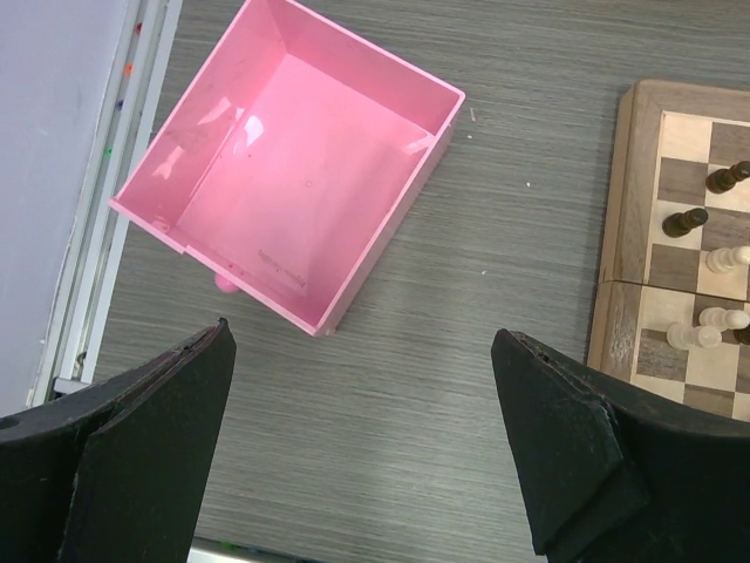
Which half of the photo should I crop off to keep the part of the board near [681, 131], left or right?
left
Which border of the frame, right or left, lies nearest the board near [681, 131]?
right
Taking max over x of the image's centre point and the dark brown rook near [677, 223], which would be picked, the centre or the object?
the object
